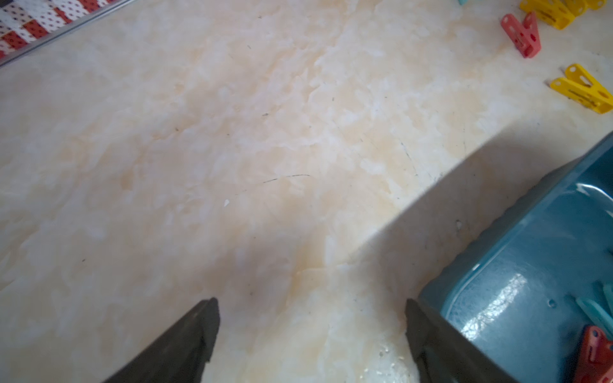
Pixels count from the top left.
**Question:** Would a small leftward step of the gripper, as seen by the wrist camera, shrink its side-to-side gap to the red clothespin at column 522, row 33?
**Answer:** no

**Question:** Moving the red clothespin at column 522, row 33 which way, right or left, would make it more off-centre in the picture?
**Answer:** right

